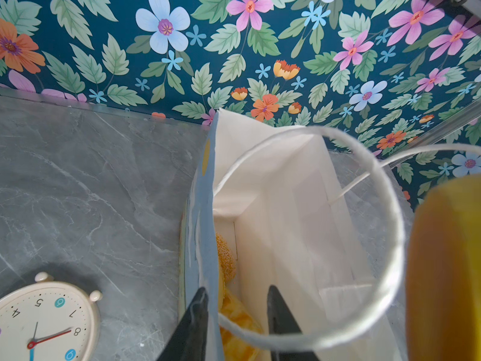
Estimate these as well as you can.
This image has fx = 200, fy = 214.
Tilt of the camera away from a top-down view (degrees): 37°
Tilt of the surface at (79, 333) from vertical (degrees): 89°
